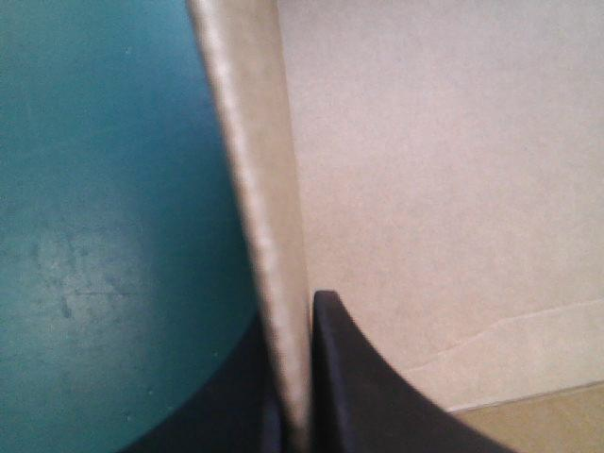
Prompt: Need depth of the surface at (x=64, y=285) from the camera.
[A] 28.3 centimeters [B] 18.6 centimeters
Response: [B] 18.6 centimeters

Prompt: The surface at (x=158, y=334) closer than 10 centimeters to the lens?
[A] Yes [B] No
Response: [B] No

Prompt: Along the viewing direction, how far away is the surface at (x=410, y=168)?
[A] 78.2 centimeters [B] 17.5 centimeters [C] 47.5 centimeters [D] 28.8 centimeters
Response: [B] 17.5 centimeters

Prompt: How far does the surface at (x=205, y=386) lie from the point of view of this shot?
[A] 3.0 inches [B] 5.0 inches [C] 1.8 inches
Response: [A] 3.0 inches

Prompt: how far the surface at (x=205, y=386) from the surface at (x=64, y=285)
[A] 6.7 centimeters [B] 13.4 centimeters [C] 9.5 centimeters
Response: [B] 13.4 centimeters

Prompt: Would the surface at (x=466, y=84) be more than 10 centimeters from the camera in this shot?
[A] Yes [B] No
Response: [A] Yes

